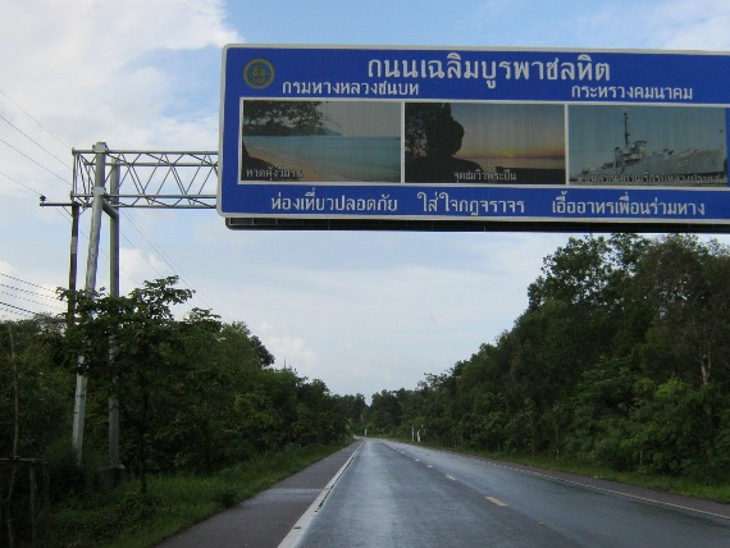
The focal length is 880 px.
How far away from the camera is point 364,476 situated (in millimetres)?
29986

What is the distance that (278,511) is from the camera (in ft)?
57.3

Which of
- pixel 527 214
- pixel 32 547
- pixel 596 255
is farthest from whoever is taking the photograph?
pixel 596 255

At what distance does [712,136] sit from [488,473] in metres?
19.2

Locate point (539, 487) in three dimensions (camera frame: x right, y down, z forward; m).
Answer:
(4.79, 5.84, 23.87)

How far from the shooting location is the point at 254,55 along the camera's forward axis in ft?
52.8

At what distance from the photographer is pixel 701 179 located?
15.5 metres

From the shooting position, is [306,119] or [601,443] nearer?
[306,119]

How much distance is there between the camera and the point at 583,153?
50.7 feet

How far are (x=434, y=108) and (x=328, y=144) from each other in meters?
1.97

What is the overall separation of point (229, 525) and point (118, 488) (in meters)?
4.26

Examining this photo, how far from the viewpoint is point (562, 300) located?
56.5 meters

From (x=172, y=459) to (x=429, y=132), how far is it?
16232mm

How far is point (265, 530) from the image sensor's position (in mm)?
14046

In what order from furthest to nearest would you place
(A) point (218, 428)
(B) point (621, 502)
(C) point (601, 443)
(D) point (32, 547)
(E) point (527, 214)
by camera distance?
1. (C) point (601, 443)
2. (A) point (218, 428)
3. (B) point (621, 502)
4. (E) point (527, 214)
5. (D) point (32, 547)

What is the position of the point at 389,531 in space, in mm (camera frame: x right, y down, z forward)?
(383, 3954, 13421)

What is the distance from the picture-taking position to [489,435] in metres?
68.0

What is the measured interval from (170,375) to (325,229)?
3834 mm

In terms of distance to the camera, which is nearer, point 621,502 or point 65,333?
point 65,333

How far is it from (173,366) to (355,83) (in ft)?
19.7

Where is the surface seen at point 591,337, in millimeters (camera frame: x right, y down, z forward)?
(14131, 3956, 54521)

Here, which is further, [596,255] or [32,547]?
[596,255]

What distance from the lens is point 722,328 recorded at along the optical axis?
32081 mm
